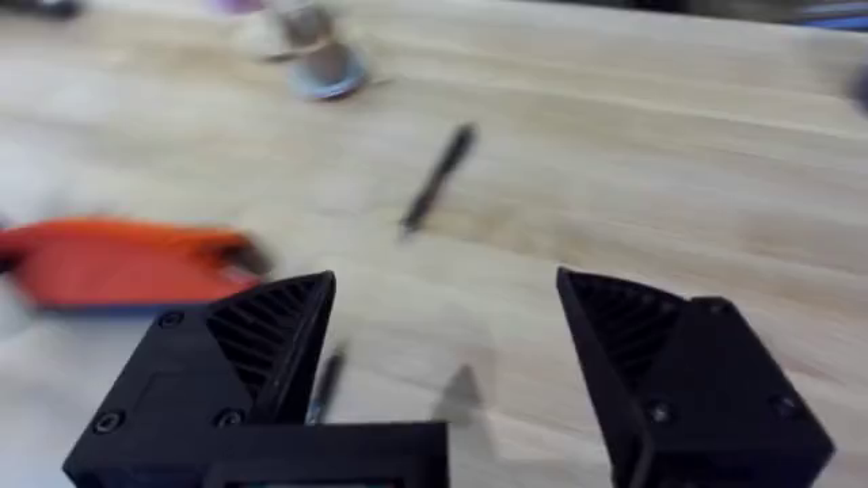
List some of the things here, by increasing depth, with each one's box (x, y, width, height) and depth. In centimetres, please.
black pen: [305, 344, 41, 80]; 40.9 cm
black pen: [400, 123, 75, 113]; 49.4 cm

